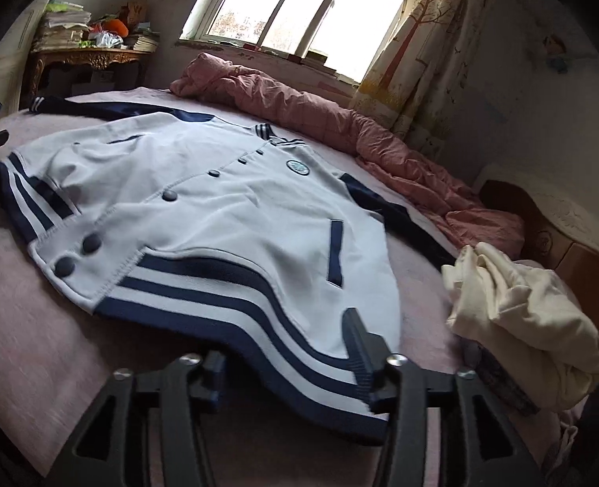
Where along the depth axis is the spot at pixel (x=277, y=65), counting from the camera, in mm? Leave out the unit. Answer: 1125
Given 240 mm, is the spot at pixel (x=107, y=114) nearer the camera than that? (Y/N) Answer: N
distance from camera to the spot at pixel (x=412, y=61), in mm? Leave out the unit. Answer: 888
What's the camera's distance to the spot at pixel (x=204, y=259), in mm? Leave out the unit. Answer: 149
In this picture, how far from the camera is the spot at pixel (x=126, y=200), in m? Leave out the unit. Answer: 0.196
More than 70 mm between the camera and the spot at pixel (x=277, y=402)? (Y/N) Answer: Y
